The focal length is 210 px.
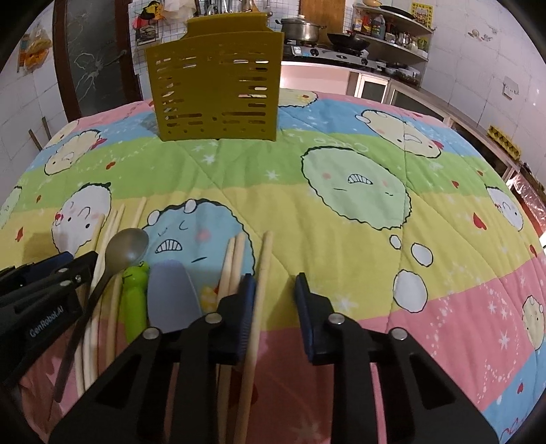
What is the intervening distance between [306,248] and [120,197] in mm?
178

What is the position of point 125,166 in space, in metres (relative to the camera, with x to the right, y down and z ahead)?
(-0.172, -0.067, 0.194)

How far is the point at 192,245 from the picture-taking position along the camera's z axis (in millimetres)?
136

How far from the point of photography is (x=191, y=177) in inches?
7.14

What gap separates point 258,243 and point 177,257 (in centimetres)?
5.6

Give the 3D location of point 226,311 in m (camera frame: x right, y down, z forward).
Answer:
(-0.021, 0.038, 0.084)

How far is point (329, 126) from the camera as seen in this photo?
0.268 metres

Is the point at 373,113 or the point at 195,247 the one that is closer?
the point at 195,247

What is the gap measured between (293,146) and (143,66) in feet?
4.921

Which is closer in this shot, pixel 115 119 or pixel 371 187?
pixel 371 187

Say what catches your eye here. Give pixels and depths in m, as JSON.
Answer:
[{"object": "yellow slotted utensil holder", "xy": [218, 85], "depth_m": 0.183}, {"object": "grey spatula blade", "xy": [172, 297], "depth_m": 0.107}, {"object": "quilt", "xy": [358, 239], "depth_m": 0.146}, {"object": "metal spoon", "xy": [126, 246], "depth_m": 0.125}, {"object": "green frog-handled utensil", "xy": [135, 297], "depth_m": 0.100}]

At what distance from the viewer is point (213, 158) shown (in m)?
0.201

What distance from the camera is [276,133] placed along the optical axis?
24.2cm

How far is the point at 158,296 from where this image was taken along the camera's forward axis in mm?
106

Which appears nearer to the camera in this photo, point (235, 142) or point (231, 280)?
point (231, 280)

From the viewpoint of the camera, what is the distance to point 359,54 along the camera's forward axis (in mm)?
1044

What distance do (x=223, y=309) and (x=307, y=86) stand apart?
130.5 cm

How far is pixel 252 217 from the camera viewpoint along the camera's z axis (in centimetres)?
15.3
